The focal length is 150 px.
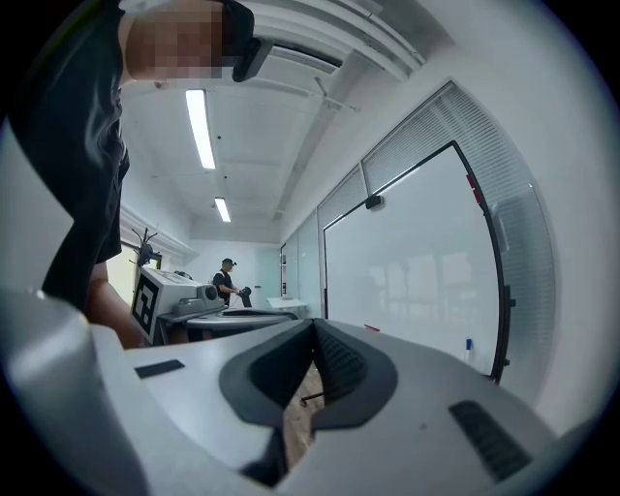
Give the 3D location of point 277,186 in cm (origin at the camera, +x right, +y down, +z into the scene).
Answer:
(-85.1, -147.5, 333.1)

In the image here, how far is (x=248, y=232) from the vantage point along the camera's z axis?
15.540 ft

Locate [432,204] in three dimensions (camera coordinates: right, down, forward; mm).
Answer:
(514, -182, 510)

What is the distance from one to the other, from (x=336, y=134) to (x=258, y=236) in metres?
3.962

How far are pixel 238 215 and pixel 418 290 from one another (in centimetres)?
521.6

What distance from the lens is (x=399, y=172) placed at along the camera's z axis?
39.19 inches

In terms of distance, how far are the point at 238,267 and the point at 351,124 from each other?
4.669 m

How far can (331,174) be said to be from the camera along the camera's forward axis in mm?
1911

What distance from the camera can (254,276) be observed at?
178.04 inches

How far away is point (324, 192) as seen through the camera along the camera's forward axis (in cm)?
211.8

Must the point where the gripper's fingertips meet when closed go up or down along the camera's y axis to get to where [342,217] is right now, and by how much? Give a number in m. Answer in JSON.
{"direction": "up", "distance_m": 0.296}

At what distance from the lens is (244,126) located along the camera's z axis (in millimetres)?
1782

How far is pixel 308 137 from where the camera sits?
2.149 meters

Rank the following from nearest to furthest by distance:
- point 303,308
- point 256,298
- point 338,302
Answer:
1. point 338,302
2. point 303,308
3. point 256,298

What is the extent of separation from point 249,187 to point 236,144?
130.3 cm

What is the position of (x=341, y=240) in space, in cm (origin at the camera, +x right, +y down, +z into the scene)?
(23.4, -5.3, 117.1)

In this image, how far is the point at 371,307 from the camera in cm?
82.1

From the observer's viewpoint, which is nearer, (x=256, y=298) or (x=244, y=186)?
(x=244, y=186)

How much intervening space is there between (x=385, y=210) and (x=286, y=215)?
12.311 ft

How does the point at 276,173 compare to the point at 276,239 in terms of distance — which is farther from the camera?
the point at 276,239

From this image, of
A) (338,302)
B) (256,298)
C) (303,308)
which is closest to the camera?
(338,302)

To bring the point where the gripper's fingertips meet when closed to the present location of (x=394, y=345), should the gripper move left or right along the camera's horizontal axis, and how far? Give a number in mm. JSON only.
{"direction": "right", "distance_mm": 50}

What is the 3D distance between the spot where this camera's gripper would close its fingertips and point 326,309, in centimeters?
133.7

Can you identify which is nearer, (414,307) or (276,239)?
(414,307)

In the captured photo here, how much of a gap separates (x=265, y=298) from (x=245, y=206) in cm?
298.2

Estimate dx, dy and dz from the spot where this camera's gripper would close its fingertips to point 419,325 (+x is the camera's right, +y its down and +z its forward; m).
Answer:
(0.489, 0.301, 0.416)

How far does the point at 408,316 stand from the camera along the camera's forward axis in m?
0.587
